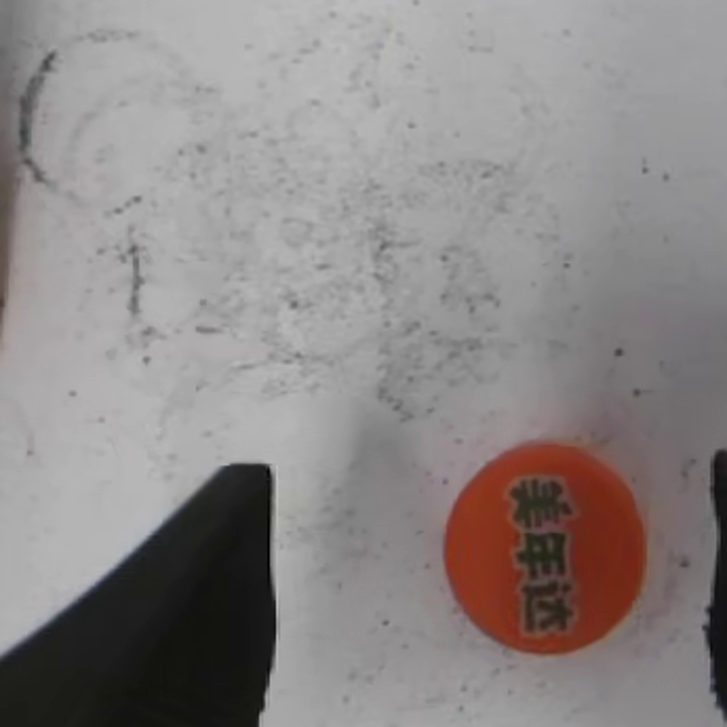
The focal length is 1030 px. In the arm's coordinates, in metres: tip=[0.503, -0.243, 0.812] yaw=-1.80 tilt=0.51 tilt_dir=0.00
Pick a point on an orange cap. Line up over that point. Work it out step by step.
Orange cap: pixel (542, 548)
Spot straight below the gripper: (513, 517)
Offset right in the image ~ 0.004 m
Offset up in the image ~ -0.004 m
Image right, in the arm's axes = (cos(yaw), sin(yaw)) = (cos(-1.80), sin(-1.80)) = (-0.227, -0.974)
Image up, in the arm's axes = (-sin(yaw), cos(yaw)) = (0.974, -0.227)
Move = offset right * image right + offset up * image up = 0.004 * (-0.227, -0.974) + (-0.004) * (0.974, -0.227) = (-0.005, -0.003) m
Goal = tip + move = (0.503, -0.243) + (-0.005, -0.003) = (0.498, -0.246) m
Length of the move = sqrt((-0.005)**2 + (-0.003)**2) = 0.006 m
Lined up already (within 0.02 m)? 0.006 < 0.02, so yes
